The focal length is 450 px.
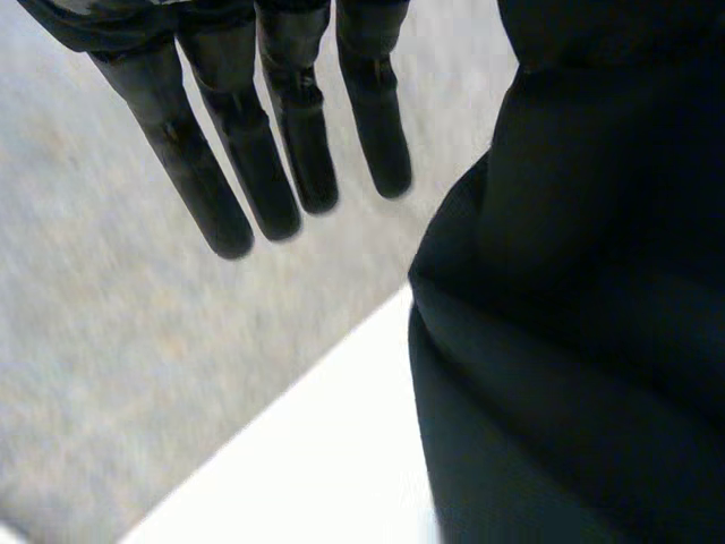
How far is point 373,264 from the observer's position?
2.034 feet

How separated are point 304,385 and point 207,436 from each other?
140 mm

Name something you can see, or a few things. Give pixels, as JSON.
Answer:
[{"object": "shorts", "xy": [590, 341]}]

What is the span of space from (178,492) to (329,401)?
0.237m

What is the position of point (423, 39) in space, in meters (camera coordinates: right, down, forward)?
(0.083, -0.328, 0.613)

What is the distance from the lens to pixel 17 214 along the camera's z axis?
1.588 ft

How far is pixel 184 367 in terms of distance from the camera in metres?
0.553

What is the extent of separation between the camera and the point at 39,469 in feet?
1.689

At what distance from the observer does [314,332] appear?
1.974 ft

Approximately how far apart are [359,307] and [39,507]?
451mm

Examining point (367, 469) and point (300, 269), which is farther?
point (300, 269)

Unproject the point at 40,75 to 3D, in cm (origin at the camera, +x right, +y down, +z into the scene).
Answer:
(-35.1, -21.7, 47.8)

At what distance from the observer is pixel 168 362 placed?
547 mm

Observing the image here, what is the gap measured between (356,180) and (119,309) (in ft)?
1.102

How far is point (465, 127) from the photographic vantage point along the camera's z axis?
646mm

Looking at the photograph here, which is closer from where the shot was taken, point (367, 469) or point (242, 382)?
point (367, 469)

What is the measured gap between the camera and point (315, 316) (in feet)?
1.970
